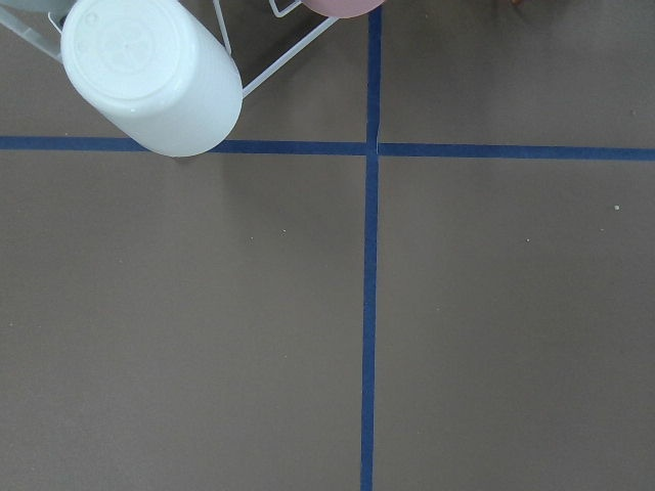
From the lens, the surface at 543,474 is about 38.5 cm away.
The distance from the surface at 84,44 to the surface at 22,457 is 33.0 cm.
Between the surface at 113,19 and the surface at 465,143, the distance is 25.5 cm.
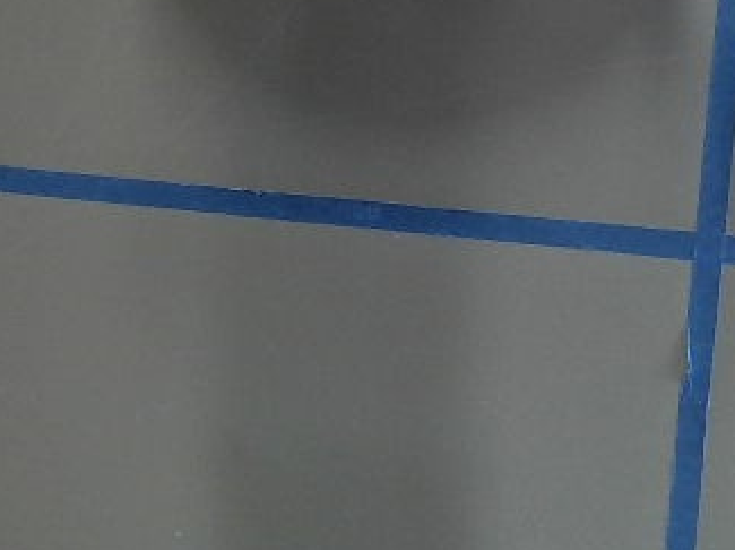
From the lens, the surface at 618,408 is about 37.0 cm away.
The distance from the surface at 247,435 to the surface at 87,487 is 6.4 cm.
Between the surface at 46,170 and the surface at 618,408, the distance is 22.8 cm.
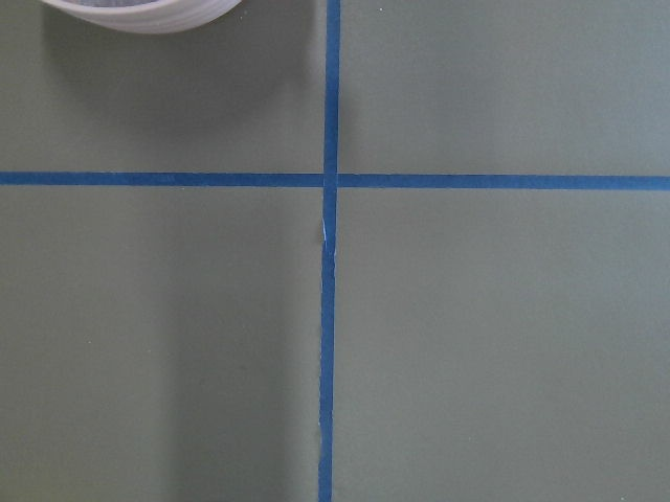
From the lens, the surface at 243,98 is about 35.7 cm away.
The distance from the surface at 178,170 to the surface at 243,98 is 7.2 cm.
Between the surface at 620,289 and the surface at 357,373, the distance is 19.9 cm.
